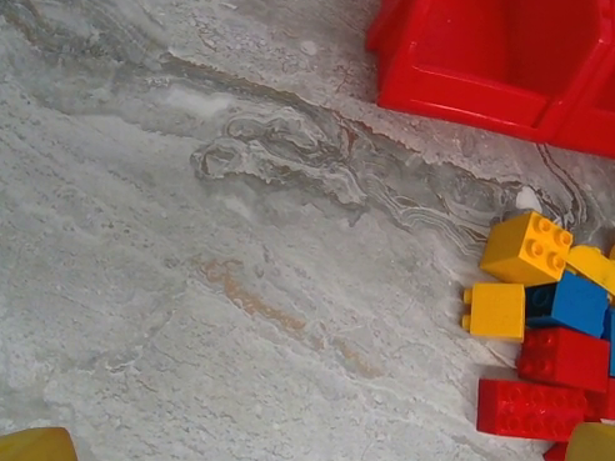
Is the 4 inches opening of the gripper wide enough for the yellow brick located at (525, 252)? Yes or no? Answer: yes
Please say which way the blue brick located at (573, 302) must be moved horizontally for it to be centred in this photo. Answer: left
